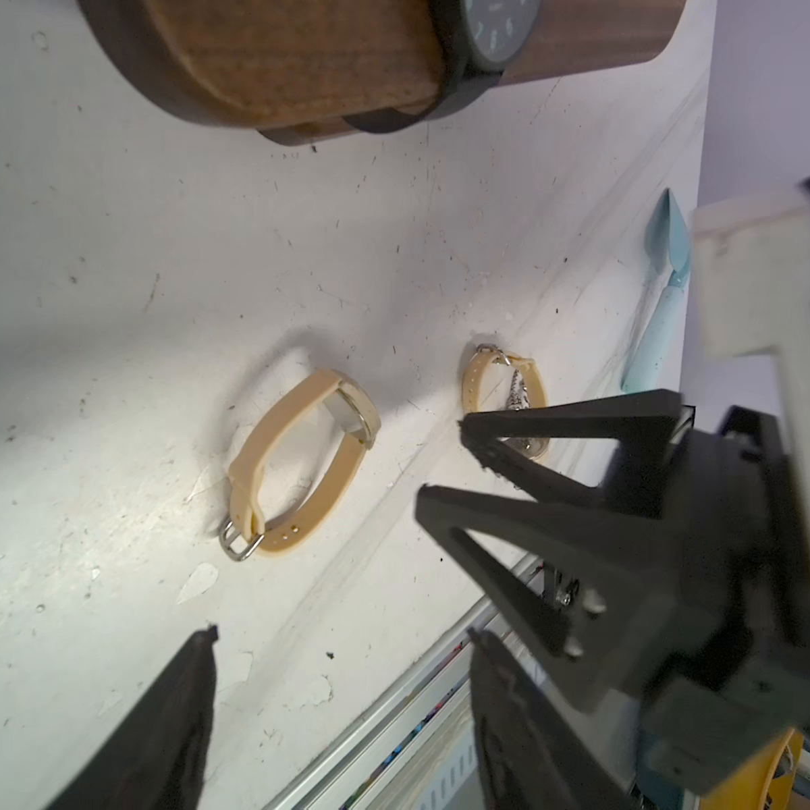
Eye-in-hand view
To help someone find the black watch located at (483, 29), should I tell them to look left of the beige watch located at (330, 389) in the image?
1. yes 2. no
2
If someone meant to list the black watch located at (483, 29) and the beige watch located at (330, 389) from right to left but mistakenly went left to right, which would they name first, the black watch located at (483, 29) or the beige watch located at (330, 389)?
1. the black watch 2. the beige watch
2
